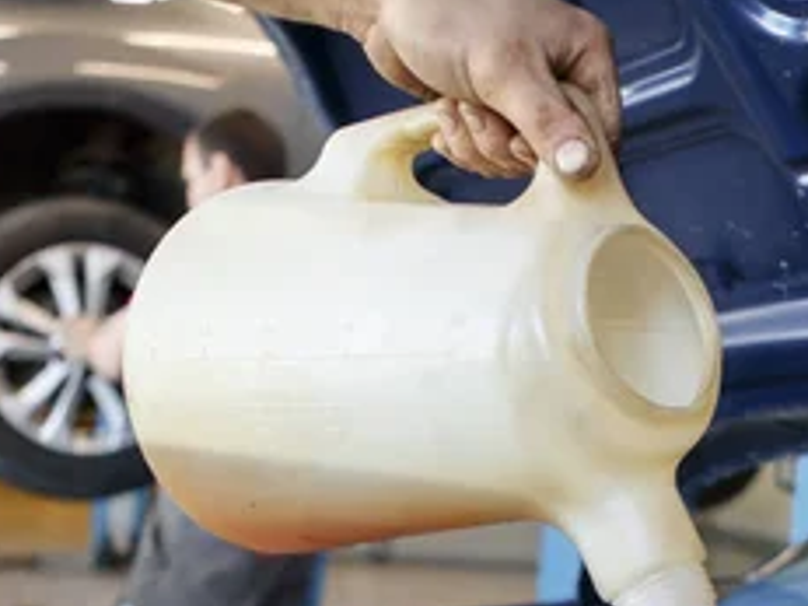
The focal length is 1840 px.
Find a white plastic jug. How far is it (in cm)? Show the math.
Location: (428, 369)
Endpoints: (134, 306), (701, 425)
Span in the image = √((701 - 134)² + (425 - 306)²) = 579 px
Physical span ≈ 25.6 cm
Depth = focal length × physical span / span in the image = 1840 × 25.6 / 579 = 81.4 cm
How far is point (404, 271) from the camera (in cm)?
80.6
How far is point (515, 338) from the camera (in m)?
0.768
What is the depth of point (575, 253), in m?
0.779
